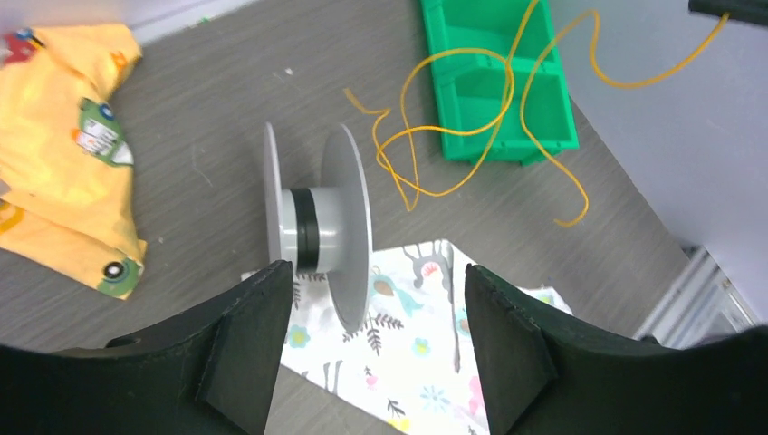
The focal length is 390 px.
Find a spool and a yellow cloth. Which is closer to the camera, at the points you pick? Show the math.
Spool: at (318, 217), depth ≈ 33.3 cm
Yellow cloth: at (68, 227), depth ≈ 36.8 cm
Compare the depths: 33.3 < 36.8
Closer: spool
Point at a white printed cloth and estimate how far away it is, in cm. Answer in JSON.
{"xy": [398, 367], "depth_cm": 46.6}
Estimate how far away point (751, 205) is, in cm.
58.2
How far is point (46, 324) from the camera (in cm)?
37.6
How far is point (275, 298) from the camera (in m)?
0.122
